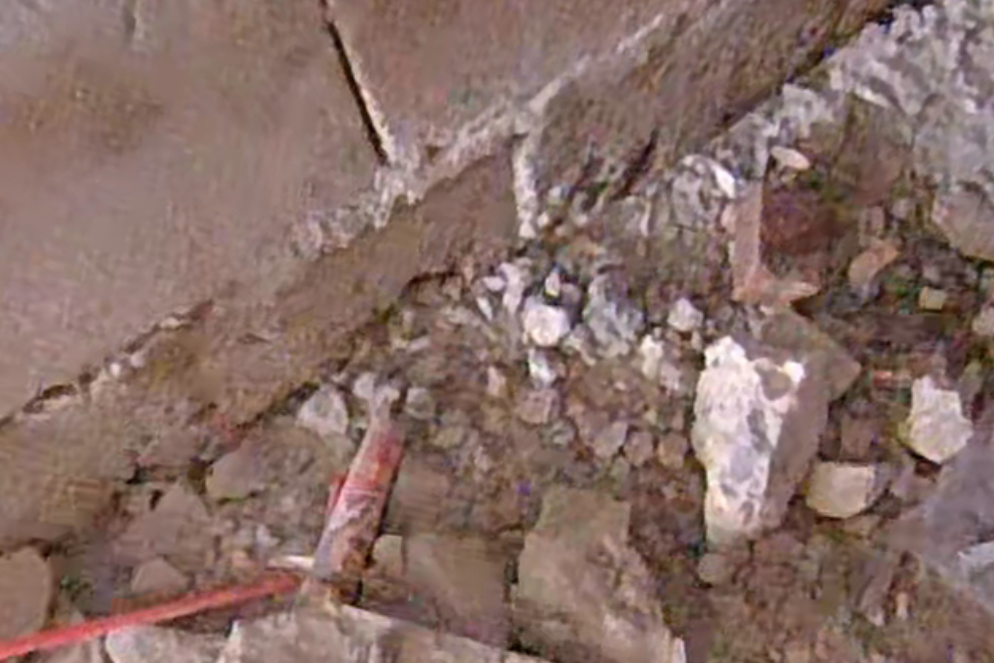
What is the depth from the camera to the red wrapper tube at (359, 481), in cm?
62.3
